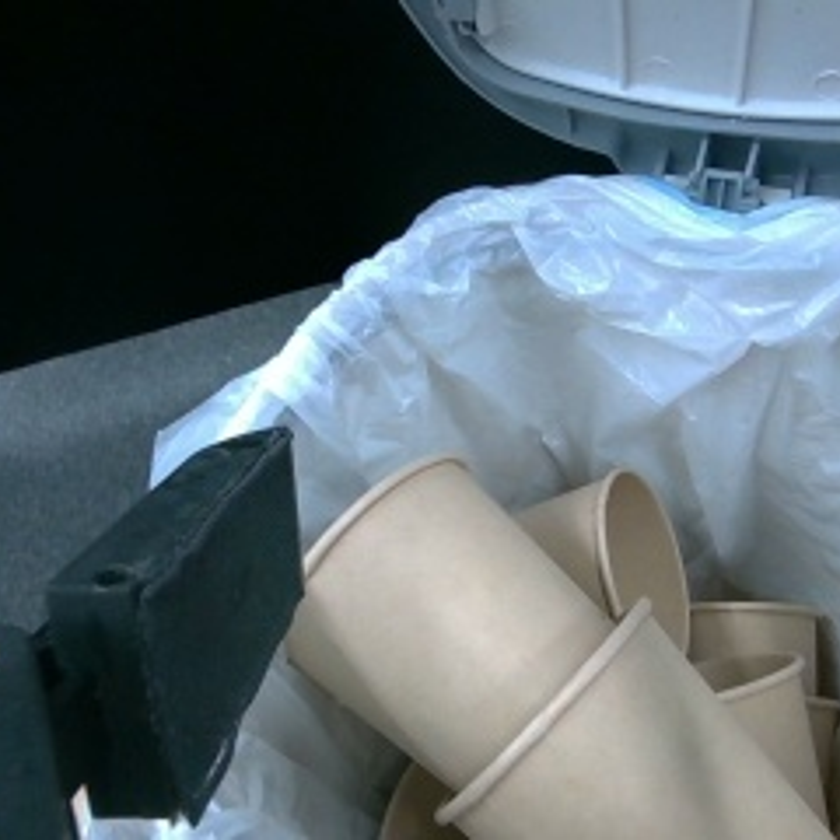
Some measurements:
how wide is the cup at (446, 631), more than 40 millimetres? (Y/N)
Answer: Y.
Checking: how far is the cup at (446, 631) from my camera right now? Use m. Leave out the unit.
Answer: 0.172
